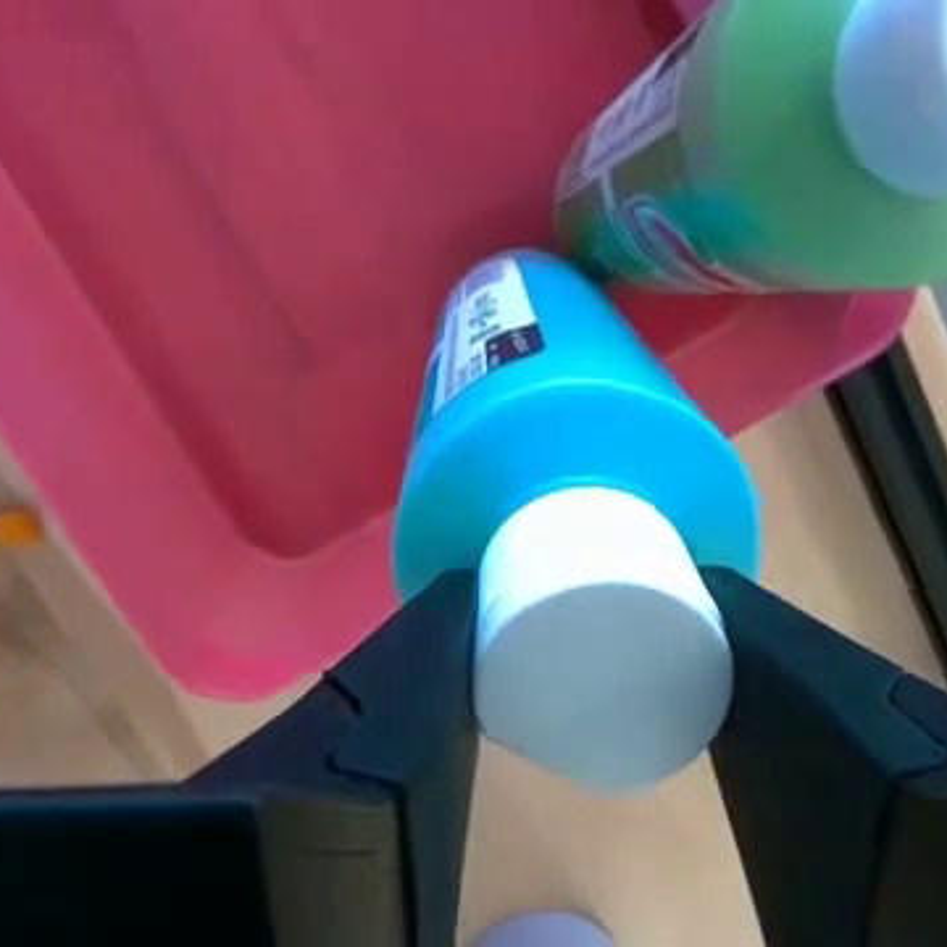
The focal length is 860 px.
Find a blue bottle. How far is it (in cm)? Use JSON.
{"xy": [577, 495], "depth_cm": 10.0}
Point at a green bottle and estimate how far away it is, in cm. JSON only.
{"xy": [829, 148], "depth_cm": 10.5}
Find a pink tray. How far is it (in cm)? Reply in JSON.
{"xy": [174, 193], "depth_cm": 22.7}
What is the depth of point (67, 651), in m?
0.244
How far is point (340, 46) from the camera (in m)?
0.225
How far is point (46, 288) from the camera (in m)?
0.211
